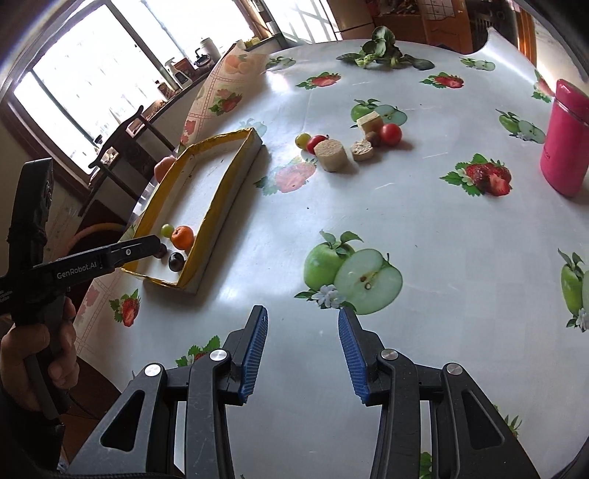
Operator: Report the point-to-point distance between the spot at pixel x=421, y=184 and the chair at x=125, y=147. No need to be exact. Use a full sentence.
Robot: The segment joining the spot at pixel x=421, y=184 and the chair at x=125, y=147 has a length of 1411 mm.
Operator: The chair at x=125, y=147 vs the spot at pixel x=177, y=393: is the first one farther from the camera?
Robot: yes
Operator: which is nearer, the spot at pixel x=212, y=268 or the spot at pixel x=307, y=66
Use a full sentence.
Robot: Between the spot at pixel x=212, y=268 and the spot at pixel x=307, y=66, the lens is nearest to the spot at pixel x=212, y=268.
